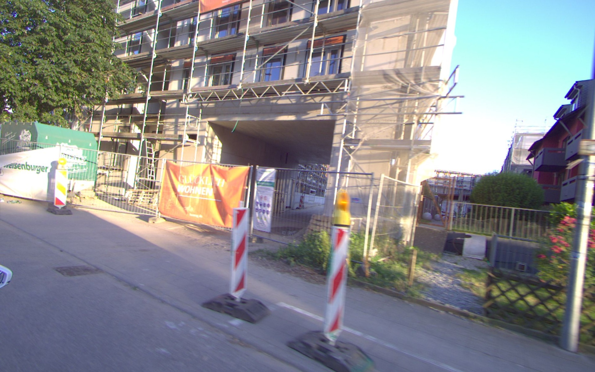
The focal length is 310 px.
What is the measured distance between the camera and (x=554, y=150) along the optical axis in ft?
77.2

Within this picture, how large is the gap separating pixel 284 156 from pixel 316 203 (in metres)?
16.2

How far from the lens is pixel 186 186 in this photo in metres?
9.34

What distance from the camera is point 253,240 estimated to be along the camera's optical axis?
813 cm

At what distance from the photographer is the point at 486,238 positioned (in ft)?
32.9

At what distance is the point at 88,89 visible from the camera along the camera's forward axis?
12.4 metres

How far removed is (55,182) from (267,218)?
648 centimetres

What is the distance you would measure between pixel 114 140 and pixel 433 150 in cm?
1771

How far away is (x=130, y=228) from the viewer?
825 centimetres

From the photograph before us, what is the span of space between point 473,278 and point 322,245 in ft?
10.8

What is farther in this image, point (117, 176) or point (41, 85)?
point (117, 176)

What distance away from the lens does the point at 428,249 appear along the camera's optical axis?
9300mm

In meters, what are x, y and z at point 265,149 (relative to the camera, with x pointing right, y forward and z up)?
(-1.99, 18.19, 2.58)

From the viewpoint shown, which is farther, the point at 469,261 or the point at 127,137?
the point at 127,137

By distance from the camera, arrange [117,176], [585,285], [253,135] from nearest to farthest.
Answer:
1. [585,285]
2. [253,135]
3. [117,176]

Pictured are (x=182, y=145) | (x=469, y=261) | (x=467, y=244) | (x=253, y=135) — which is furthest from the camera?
(x=253, y=135)

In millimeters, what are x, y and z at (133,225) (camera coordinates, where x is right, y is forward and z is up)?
(-4749, 8778, -871)

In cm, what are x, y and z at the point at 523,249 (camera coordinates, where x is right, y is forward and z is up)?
(581, 792, -137)

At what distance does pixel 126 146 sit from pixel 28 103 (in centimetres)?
516

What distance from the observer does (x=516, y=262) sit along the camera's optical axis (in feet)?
31.9

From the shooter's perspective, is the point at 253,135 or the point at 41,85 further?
the point at 253,135

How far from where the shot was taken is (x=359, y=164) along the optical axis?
33.4 feet

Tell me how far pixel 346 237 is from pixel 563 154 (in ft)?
92.3
